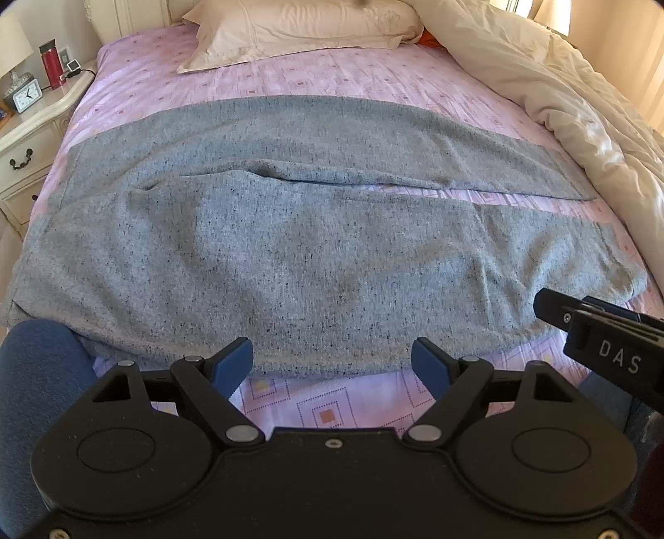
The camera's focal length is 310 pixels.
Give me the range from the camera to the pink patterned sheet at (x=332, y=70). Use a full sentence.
The scene depth at the pink patterned sheet at (x=332, y=70) is 49 cm.

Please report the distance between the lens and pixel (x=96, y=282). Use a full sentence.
The range from the camera to pixel (x=96, y=282) is 22 cm.

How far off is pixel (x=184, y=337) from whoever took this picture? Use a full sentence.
The camera sees pixel (x=184, y=337) at a depth of 22 cm.

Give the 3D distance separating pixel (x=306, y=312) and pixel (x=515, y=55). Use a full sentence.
Pixel (x=515, y=55) lies at a distance from pixel (x=306, y=312) of about 71 cm.

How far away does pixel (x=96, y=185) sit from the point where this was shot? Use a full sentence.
Along the camera's viewing axis, pixel (x=96, y=185) is 29 cm out.

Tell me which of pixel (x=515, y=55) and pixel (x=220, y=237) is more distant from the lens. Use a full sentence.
Measured from the camera, the farther of pixel (x=515, y=55) and pixel (x=220, y=237) is pixel (x=515, y=55).

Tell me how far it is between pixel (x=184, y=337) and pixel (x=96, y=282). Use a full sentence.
The 3D distance between pixel (x=184, y=337) and pixel (x=96, y=282) comes to 11 cm.

